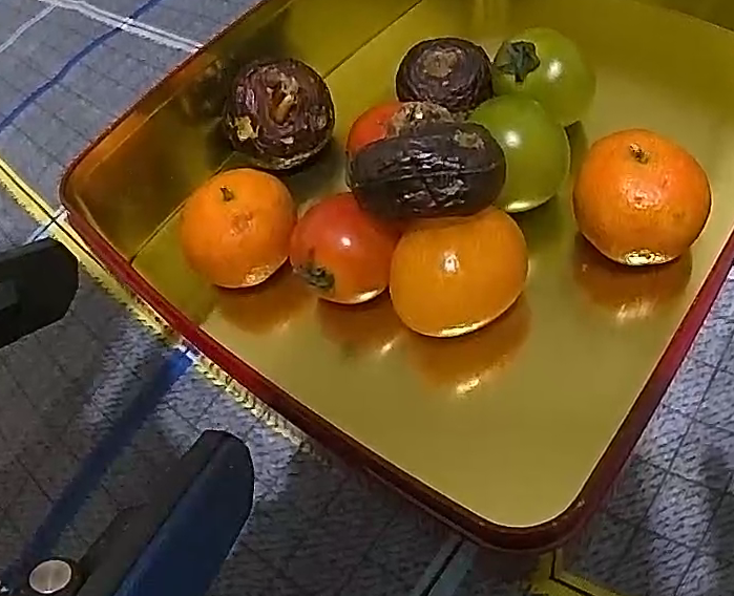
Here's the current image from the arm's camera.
Which of the surface at (310, 214) or the surface at (214, 532) is the shorter distance from the camera?
the surface at (214, 532)

What's the range from the camera to the surface at (373, 76)? [mm]
253 mm

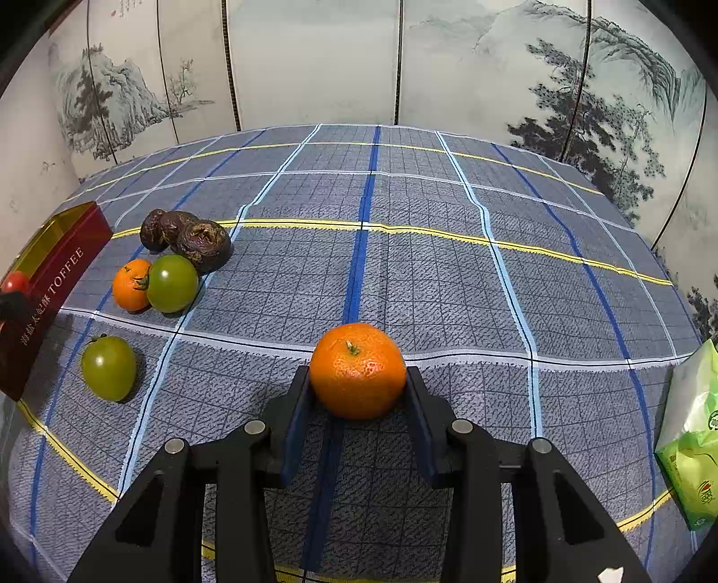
Which of the surface at (279, 529) or the surface at (204, 476) is the shorter distance from the camera?
the surface at (204, 476)

What's the range from the camera to the surface at (496, 264)? [mm]
180 mm

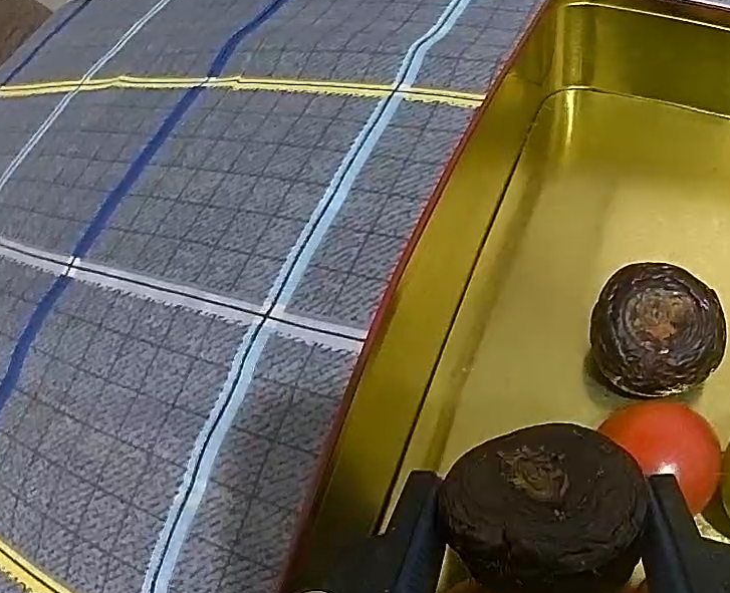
Which of the surface at (48, 77) or the surface at (172, 470) is the shorter distance from the camera?
the surface at (172, 470)

What's the range from the camera to the surface at (558, 544)? [mm]
88 mm

